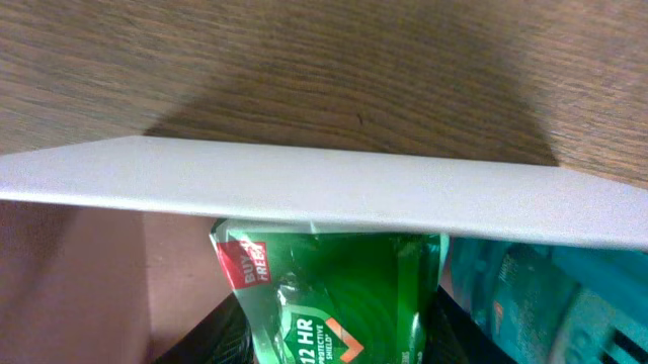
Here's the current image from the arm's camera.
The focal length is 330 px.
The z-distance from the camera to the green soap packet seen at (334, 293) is 0.070 m.
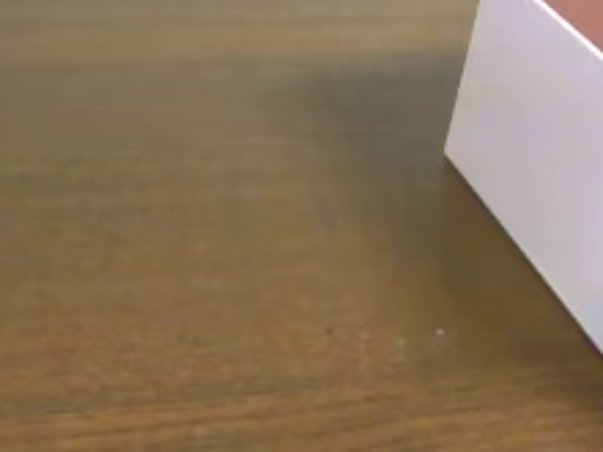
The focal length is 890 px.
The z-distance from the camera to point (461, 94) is 0.408 m.
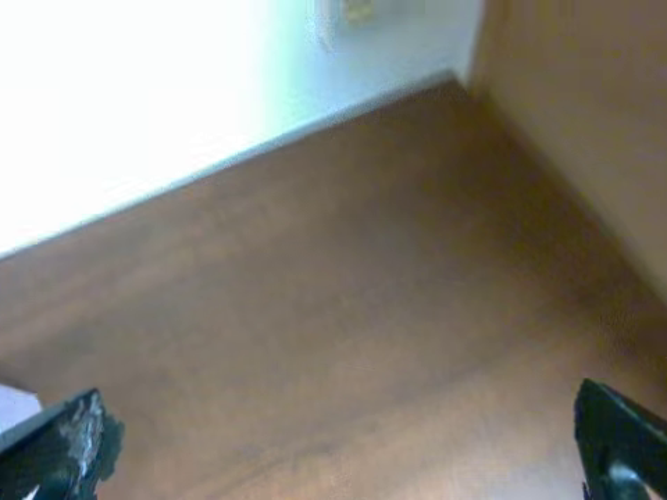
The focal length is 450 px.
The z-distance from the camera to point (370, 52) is 0.621 m.
